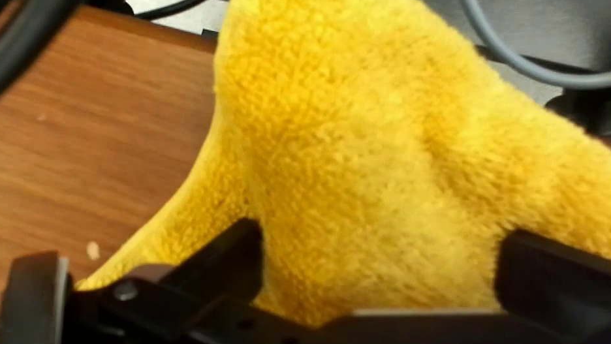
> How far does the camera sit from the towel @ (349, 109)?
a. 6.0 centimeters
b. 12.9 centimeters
b. 12.9 centimeters
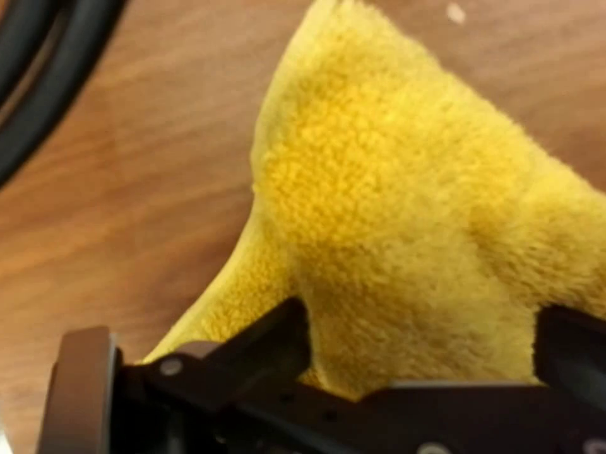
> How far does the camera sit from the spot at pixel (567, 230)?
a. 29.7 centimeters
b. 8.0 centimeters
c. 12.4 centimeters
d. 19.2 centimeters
c. 12.4 centimeters
